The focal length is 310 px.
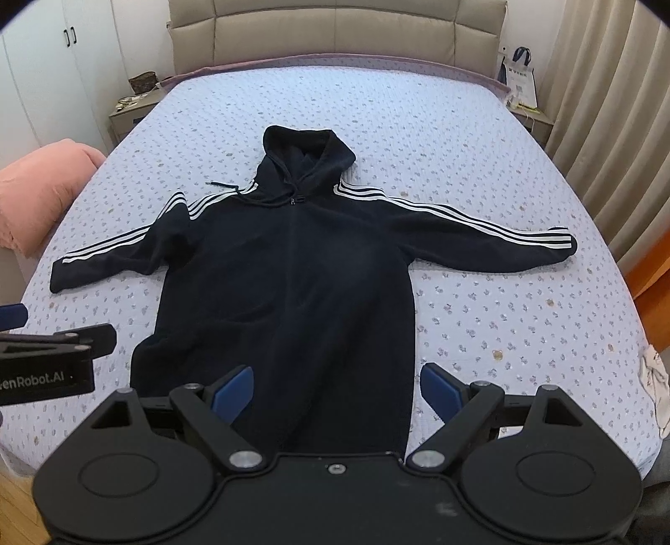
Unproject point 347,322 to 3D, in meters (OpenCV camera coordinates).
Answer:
(0.013, 0.051, 0.533)

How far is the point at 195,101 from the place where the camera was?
1074 millimetres

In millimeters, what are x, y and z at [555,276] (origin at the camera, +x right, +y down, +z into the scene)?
(521, -39, 620)

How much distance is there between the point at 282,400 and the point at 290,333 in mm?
117

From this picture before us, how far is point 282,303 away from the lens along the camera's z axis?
0.556 m

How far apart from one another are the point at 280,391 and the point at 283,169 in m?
0.547

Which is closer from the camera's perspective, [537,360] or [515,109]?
[537,360]

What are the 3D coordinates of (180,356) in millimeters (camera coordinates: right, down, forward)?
(-268, 108, 467)

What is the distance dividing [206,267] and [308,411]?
0.354 metres

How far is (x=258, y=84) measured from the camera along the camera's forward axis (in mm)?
1158

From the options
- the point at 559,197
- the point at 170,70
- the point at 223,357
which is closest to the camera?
the point at 223,357

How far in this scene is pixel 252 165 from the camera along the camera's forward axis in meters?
0.795

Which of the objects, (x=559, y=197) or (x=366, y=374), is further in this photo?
(x=559, y=197)

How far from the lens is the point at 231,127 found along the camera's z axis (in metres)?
0.927

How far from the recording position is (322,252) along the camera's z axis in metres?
0.621

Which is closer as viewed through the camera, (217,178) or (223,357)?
(223,357)

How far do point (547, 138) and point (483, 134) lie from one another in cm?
107.2

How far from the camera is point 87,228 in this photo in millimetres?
660

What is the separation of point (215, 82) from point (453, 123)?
1147 mm

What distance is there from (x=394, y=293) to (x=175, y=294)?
1.392ft

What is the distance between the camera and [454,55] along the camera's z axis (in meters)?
1.297

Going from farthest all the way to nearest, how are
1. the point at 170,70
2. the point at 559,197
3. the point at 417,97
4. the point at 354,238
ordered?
the point at 170,70
the point at 417,97
the point at 559,197
the point at 354,238

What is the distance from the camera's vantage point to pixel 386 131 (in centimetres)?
93.0
